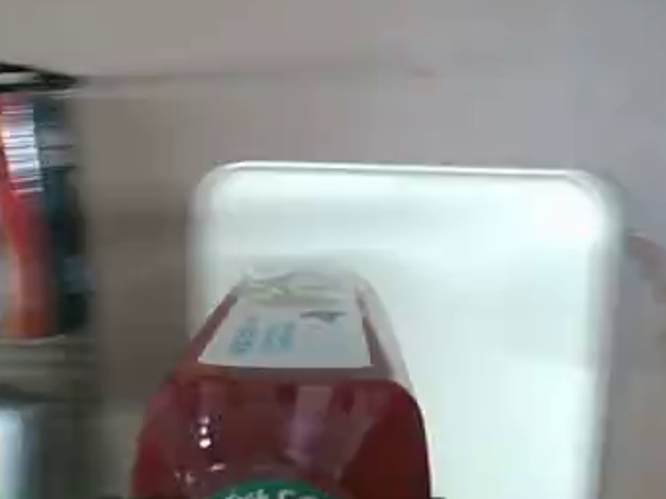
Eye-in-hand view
Distance of point (451, 400) from camera < 40cm?
no
Estimate the real-world distance between point (63, 380) and point (28, 368). Give it in centimeters.
roughly 2.7cm
In this picture, how far from the camera is point (24, 384) in centimeters?
roughly 53.4cm
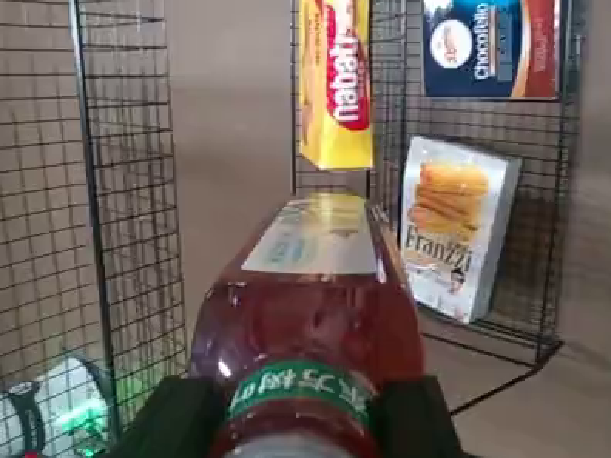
Distance of point (16, 301) from camera < 200cm?
yes
Estimate the real-world distance between point (431, 264) and the Franzzi box near (455, 222). Give it in centimeters.
roughly 5.1cm
In this picture, how far from the camera is the yellow-and-red packet near (337, 8) in centimeters?
roughly 37.3cm
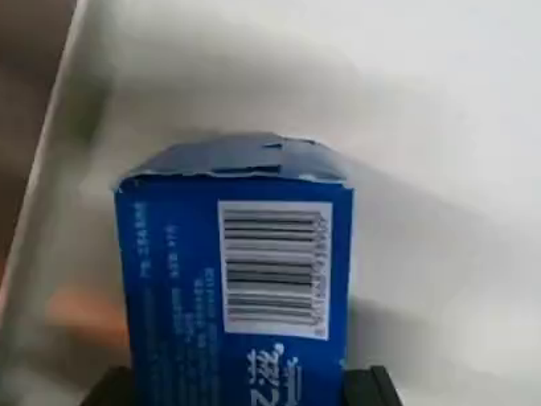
Distance of point (472, 154) from camera < 8.7cm?
no
Estimate the real-world distance between point (95, 127) and point (537, 24). Give it in centimeters.
roughly 14.4cm
In this picture, how far from the camera is point (163, 35) in centimeters?
roughly 16.5cm
